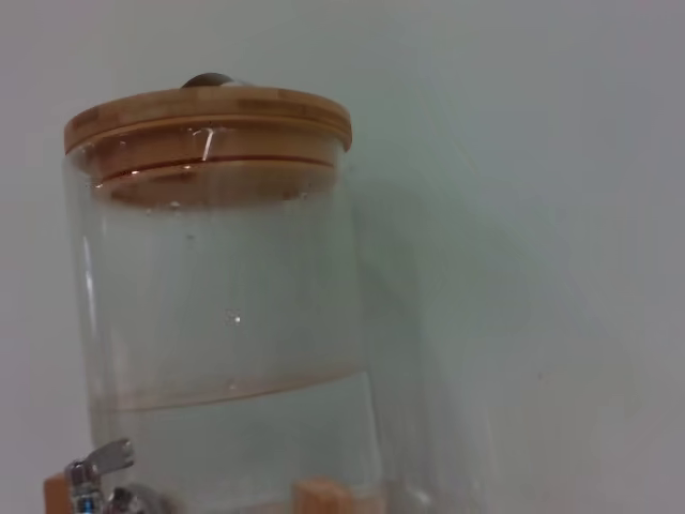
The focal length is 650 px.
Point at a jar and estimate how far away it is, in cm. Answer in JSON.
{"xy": [210, 214], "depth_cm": 30.2}
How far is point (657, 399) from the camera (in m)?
0.357
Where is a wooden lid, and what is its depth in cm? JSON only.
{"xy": [206, 104], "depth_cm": 28.8}
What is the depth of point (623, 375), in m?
0.364
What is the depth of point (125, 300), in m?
0.311
